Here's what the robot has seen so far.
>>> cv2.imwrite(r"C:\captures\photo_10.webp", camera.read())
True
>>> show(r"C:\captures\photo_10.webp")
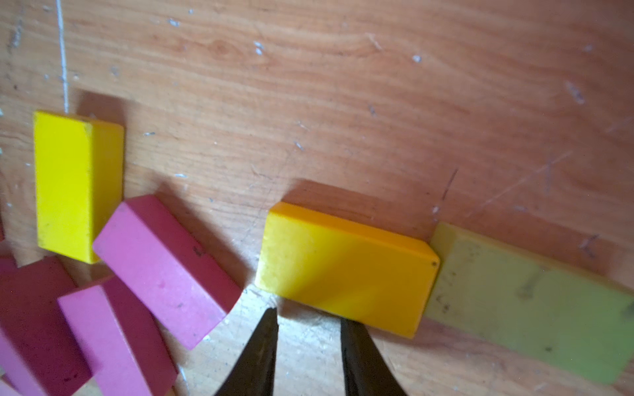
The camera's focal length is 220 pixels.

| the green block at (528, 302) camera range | 73 mm |
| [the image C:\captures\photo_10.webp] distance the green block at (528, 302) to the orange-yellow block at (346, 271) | 60 mm |
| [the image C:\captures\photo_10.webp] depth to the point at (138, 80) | 98 mm |
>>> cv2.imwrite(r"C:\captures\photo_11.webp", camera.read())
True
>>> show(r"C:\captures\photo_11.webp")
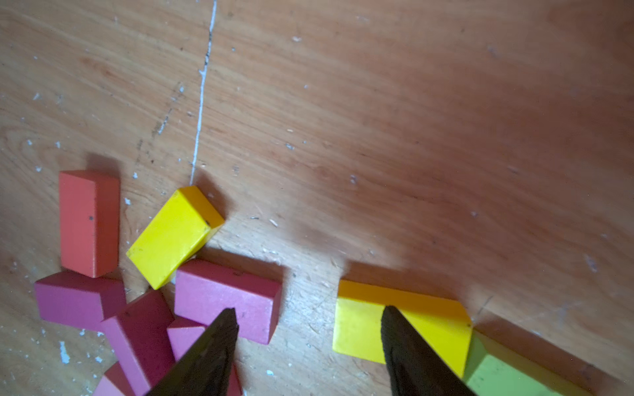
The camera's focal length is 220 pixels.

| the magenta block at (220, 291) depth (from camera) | 127 mm |
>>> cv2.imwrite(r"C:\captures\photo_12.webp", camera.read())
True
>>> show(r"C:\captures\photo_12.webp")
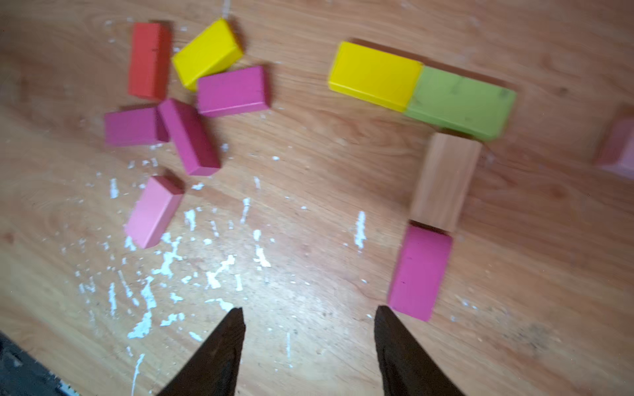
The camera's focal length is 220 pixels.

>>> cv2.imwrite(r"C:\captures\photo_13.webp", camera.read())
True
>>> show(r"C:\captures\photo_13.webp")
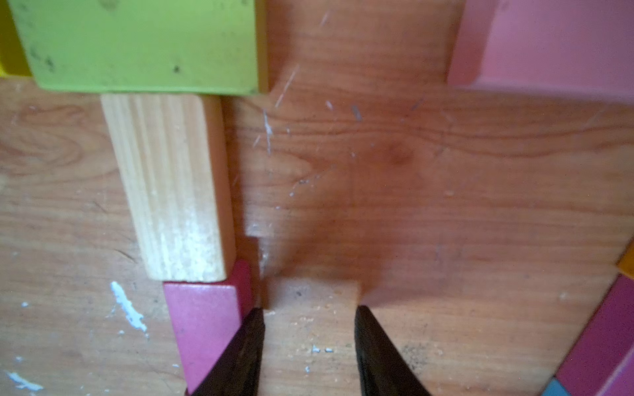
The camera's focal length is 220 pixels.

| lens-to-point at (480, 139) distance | 78 mm |
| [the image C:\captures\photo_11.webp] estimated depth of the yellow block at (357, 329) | 111 mm |
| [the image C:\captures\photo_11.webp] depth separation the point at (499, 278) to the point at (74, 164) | 52 mm |
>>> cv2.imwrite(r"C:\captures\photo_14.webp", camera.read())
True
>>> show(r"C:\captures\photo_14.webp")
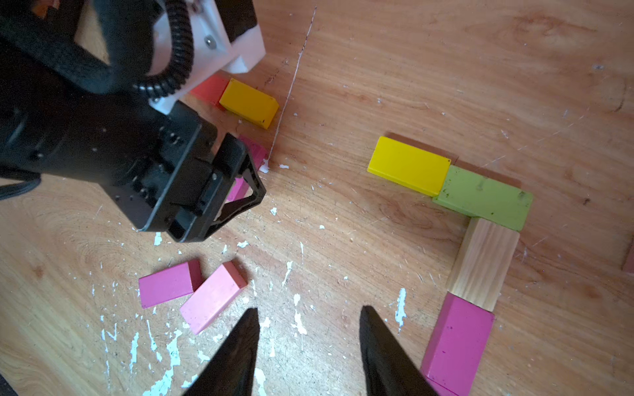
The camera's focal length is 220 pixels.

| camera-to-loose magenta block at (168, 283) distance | 225 mm |
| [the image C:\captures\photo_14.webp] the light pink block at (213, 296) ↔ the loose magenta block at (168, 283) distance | 51 mm |
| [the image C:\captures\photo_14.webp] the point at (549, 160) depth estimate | 181 mm |
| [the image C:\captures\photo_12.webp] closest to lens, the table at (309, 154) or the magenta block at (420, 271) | the magenta block |
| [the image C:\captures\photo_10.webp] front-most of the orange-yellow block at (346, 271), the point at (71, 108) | the orange-yellow block at (346, 271) |
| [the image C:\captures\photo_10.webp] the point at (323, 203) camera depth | 92 mm |
